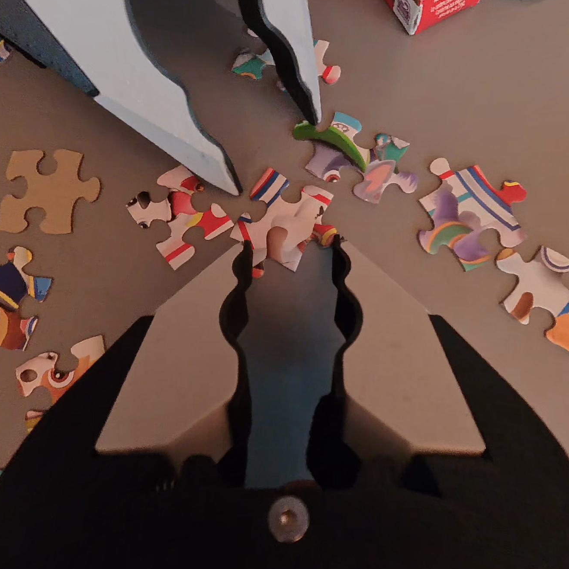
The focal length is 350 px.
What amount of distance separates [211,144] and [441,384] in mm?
111

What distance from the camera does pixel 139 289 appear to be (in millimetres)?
155

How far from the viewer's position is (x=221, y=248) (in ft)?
0.51

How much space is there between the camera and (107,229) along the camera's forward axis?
159 millimetres

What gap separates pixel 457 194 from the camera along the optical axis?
15.5 centimetres

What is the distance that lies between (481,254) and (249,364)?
0.11 m

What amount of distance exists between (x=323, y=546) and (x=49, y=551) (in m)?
0.04

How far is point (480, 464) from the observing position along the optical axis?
60 millimetres

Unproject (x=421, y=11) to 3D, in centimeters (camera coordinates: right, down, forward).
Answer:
(6.2, -12.5, 15.4)

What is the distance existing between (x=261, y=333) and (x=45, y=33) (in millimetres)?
118

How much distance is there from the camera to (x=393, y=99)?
6.43 inches

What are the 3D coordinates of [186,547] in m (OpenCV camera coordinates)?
(-0.013, 0.035, 0.048)

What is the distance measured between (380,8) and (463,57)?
0.05 metres

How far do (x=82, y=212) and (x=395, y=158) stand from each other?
0.479 feet

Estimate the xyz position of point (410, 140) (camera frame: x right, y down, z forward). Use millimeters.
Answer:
(59, -68, 160)

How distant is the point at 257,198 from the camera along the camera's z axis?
15.9 cm

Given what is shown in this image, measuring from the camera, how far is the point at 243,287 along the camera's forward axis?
12.3 cm

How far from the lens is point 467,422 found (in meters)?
0.07
